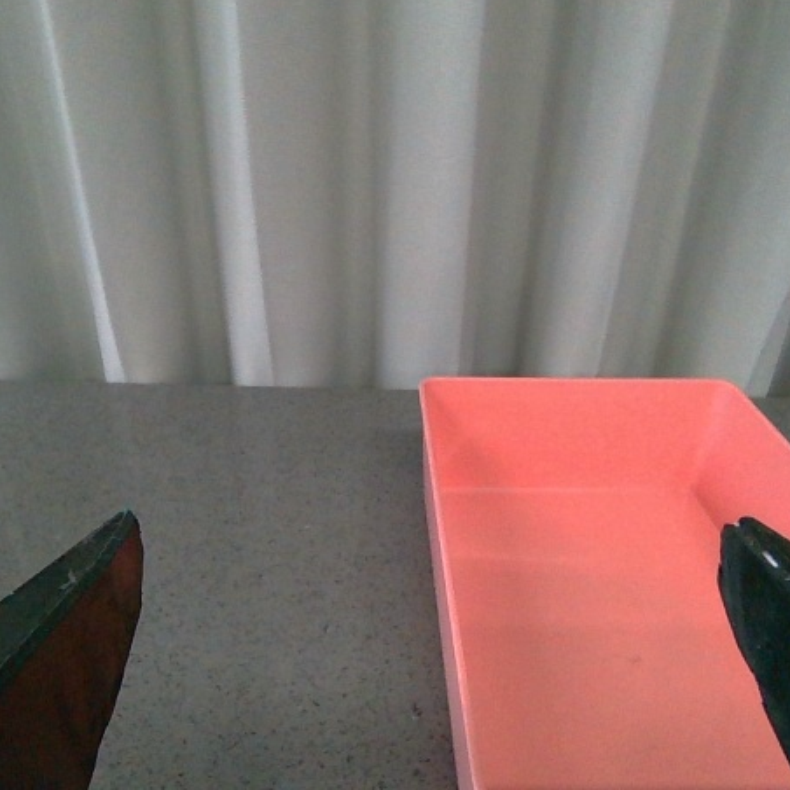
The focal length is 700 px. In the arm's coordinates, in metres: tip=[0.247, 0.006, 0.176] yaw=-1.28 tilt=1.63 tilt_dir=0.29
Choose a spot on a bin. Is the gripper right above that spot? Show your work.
Bin: at (589, 563)
Where the gripper would land: below the picture
Offset right in the picture ≈ 0.148 m
Offset up in the picture ≈ 0.302 m
Picture right, in the arm's axes = (cos(yaw), sin(yaw)) = (cos(-1.28), sin(-1.28)) = (0.287, -0.958)
Picture up, in the arm's axes = (-sin(yaw), cos(yaw)) = (0.958, 0.287)
Move = offset right · picture right + offset up · picture up = 0.148 · (0.287, -0.958) + 0.302 · (0.958, 0.287) = (0.332, -0.055) m
Goal = tip + move = (0.247, 0.006) + (0.332, -0.055) = (0.579, -0.049) m
Distance to move = √(0.332² + (-0.055)²) = 0.337 m
Lined up (within 0.02 m)? 0.337 ≥ 0.02, so no
